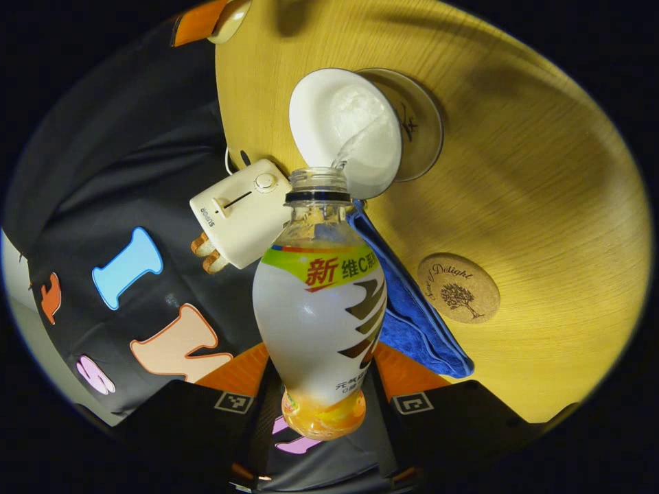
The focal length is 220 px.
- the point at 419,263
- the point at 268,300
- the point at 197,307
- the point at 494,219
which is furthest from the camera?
the point at 197,307

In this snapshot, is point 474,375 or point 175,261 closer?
point 474,375

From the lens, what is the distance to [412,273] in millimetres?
252

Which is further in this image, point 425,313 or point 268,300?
point 425,313

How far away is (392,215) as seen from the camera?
225 millimetres

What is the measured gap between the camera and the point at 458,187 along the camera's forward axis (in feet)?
0.476

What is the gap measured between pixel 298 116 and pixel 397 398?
0.207 m

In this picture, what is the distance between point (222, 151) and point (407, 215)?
0.770 metres

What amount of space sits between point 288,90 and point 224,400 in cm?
34.3

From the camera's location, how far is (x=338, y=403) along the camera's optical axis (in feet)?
0.311

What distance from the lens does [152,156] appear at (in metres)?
0.594

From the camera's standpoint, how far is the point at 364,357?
0.297ft

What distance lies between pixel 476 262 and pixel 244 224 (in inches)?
13.21

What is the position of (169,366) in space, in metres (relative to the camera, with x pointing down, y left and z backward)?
(0.393, 0.465, -0.419)

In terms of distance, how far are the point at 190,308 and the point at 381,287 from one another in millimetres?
624

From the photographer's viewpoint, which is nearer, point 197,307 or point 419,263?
point 419,263

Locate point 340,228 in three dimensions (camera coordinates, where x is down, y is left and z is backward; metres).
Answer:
(-0.009, -0.005, -0.095)

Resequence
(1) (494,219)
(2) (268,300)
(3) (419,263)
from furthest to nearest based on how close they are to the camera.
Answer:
(3) (419,263), (1) (494,219), (2) (268,300)

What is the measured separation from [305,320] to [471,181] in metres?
0.153

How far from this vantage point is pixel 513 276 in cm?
14.2

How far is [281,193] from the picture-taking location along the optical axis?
0.363 meters

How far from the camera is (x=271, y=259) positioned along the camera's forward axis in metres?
0.087

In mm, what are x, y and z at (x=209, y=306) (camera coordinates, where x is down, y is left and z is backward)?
(190, 339, -538)
